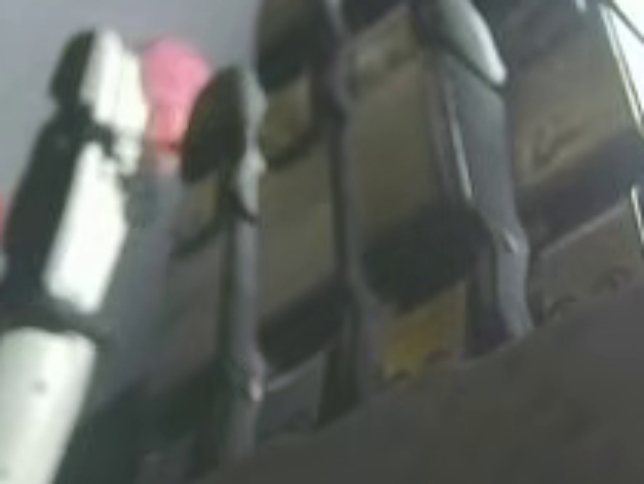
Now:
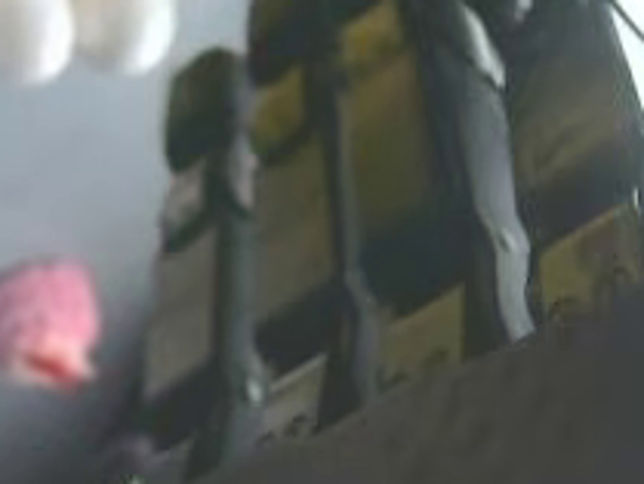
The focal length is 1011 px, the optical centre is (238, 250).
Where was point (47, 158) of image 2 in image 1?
out of view
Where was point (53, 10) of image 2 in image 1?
out of view
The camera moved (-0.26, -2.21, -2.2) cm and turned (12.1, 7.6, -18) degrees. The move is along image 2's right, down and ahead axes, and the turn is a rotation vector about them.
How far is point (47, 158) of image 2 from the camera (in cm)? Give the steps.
Match in image 1: out of view, so can't triangulate
Estimated depth ~ 49.5 cm
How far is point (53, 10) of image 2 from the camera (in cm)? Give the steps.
Match in image 1: out of view, so can't triangulate
Estimated depth ~ 33.3 cm
